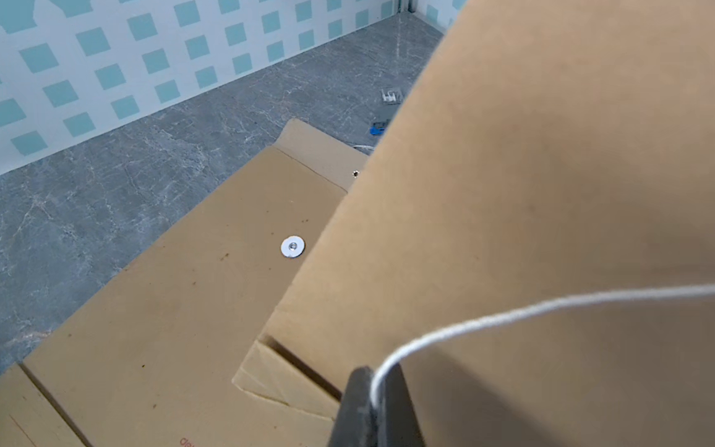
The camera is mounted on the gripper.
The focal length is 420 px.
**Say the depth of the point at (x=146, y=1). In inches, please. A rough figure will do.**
Its depth is about 20 in.

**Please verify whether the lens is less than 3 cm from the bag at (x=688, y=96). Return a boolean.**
False

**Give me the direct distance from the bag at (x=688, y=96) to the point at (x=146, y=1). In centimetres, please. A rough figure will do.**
Roughly 61 cm.

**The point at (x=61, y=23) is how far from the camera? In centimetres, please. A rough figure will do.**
About 48 cm from the camera.

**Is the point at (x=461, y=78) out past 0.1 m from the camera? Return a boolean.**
False

